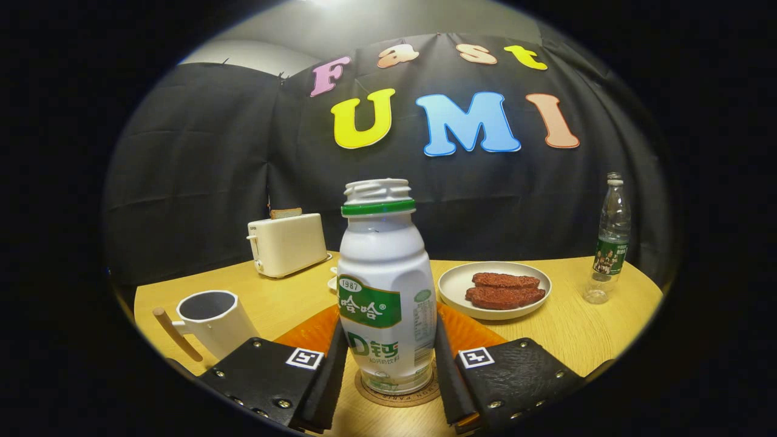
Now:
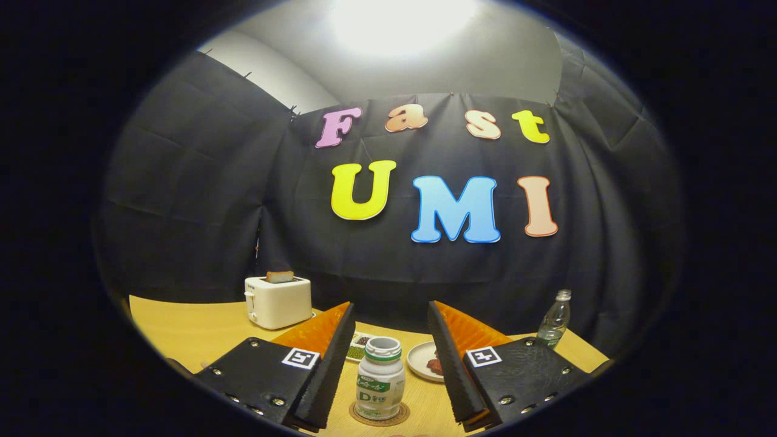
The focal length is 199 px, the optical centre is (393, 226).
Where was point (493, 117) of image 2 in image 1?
[486, 49]
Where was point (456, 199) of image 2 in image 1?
[465, 112]
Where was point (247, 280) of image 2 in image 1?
[251, 224]
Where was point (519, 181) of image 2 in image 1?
[528, 97]
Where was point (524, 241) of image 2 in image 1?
[547, 154]
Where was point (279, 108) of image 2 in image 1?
[266, 77]
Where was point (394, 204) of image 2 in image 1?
[400, 125]
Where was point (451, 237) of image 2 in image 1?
[468, 147]
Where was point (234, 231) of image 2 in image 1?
[242, 193]
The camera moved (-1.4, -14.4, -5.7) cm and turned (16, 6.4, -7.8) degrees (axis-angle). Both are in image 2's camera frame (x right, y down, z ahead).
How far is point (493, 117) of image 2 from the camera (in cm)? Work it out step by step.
Match in image 1: (486, 49)
Lens distortion: too large to triangulate
Depth by eye ≈ 85.9 cm
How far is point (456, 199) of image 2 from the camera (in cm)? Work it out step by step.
Match in image 1: (465, 112)
Lens distortion: too large to triangulate
Depth by eye ≈ 81.8 cm
